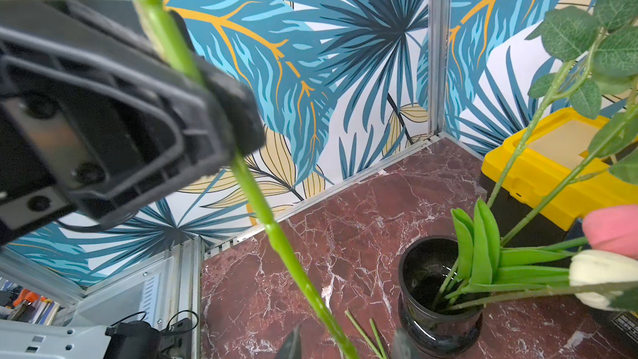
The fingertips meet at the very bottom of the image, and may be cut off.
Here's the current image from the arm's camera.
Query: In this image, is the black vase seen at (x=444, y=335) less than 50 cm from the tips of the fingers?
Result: Yes
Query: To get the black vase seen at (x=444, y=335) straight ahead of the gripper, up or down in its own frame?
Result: It's down in the gripper's frame.
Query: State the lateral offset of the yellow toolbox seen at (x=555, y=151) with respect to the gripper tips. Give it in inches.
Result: Roughly 11.4 in right.
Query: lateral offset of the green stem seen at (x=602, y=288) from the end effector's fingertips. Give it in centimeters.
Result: About 14.3 cm right, I think.
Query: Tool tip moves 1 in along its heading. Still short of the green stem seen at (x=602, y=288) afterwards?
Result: Yes
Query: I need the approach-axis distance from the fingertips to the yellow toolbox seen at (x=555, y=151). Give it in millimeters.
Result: 277 mm ahead.
